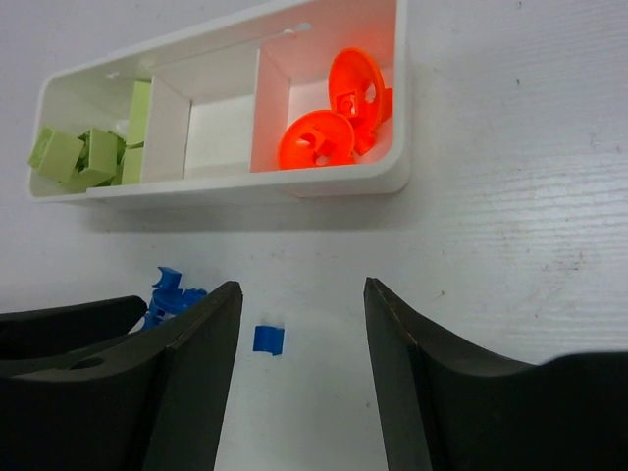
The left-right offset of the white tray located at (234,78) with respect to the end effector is 0.05 m left.
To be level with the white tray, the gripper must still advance 0.17 m.
